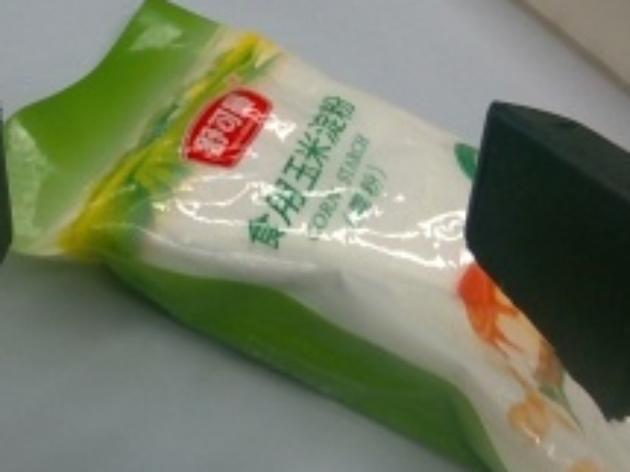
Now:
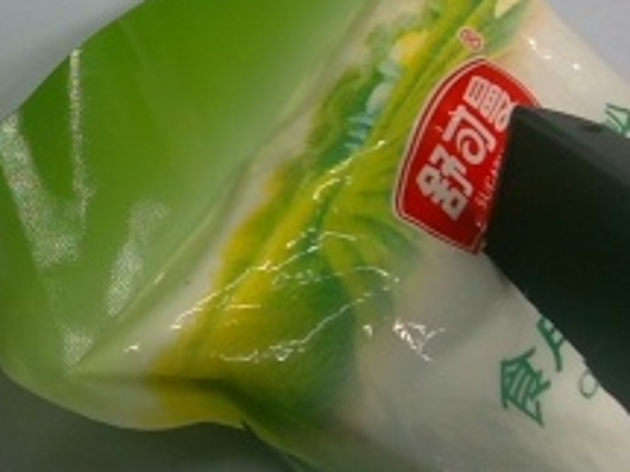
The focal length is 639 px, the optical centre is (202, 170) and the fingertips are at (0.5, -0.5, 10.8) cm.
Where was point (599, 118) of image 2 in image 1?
[315, 101]
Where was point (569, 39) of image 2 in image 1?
[305, 68]
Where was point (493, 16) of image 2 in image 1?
[253, 67]
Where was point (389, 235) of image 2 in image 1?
[175, 169]
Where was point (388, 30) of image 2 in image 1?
[182, 84]
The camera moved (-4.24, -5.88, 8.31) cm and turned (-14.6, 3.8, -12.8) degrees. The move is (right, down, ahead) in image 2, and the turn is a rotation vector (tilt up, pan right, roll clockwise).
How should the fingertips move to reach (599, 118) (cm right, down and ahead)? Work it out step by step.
In image 1: (315, 101)
Lens distortion: small
Corrected for the turn = (315, 101) rotated by (14.6, -3.8, 12.8) degrees = (309, -45)
Shift in x = 309 - 599 = -290 px
Pixels from centre = 309 - 202 = 107 px
Depth = (focal length × move right - pixels from centre × move ahead) / shift = (639 × (-4.24) - 107 × 8.31) / (-290) = (-2709.36 - 889.17) / (-290) = -3598.53 / (-290) = 12.4 cm
Right of the camera = (x - centre x) × depth / focal length = (599 - 202) × 12.4 / 639 = 7.7 cm
Down from the camera = (y - centre y) × depth / focal length = (118 - 170) × 12.4 / 639 = -1.0 cm
From the fingertips = (right, down, depth) - fingertips = (7.7, -1.0, 12.4) - (0.5, -0.5, 10.8) = (7.2, -0.5, 1.6) cm
Would closing now pinch that exact spot? no
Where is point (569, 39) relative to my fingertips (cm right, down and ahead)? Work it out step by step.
In image 1: (305, 68)
Lens distortion: small
Corrected for the turn = (305, 68) rotated by (14.6, -3.8, 12.8) degrees = (308, -84)
Shift in x = 308 - 569 = -261 px
Pixels from centre = 308 - 202 = 106 px
Depth = (focal length × move right - pixels from centre × move ahead) / shift = (639 × (-4.24) - 106 × 8.31) / (-261) = (-2709.36 - 880.86) / (-261) = -3590.22 / (-261) = 13.8 cm
Right of the camera = (x - centre x) × depth / focal length = (569 - 202) × 13.8 / 639 = 7.9 cm
Down from the camera = (y - centre y) × depth / focal length = (39 - 170) × 13.8 / 639 = -2.8 cm
From the fingertips = (right, down, depth) - fingertips = (7.9, -2.8, 13.8) - (0.5, -0.5, 10.8) = (7.4, -2.3, 3.0) cm
Would closing now pinch that exact spot? no
